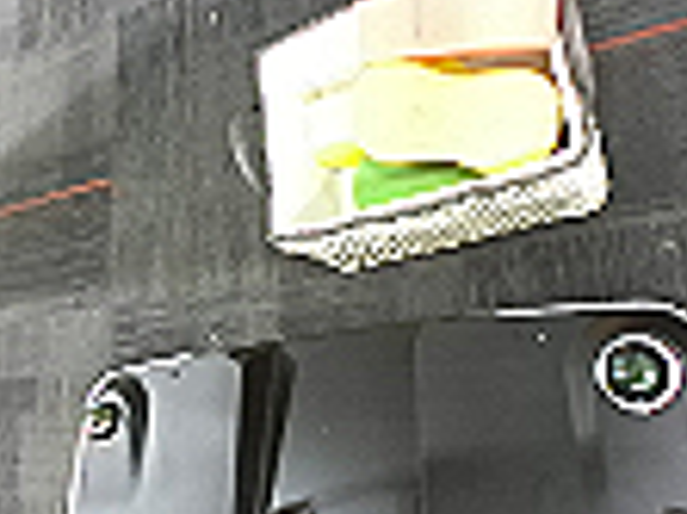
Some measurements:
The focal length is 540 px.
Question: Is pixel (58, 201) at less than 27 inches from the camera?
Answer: No.

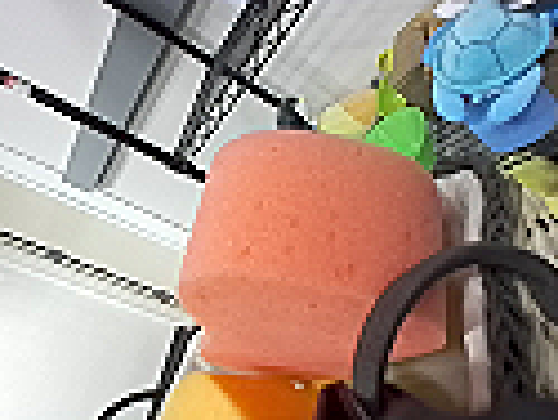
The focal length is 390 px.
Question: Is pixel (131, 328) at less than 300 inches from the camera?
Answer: Yes.

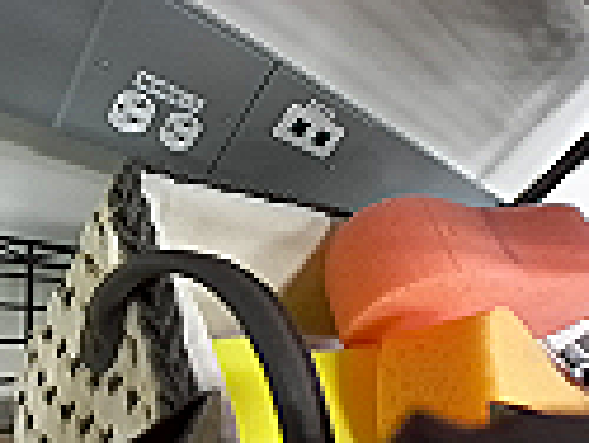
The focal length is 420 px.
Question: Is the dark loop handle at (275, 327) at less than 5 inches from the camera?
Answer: Yes.

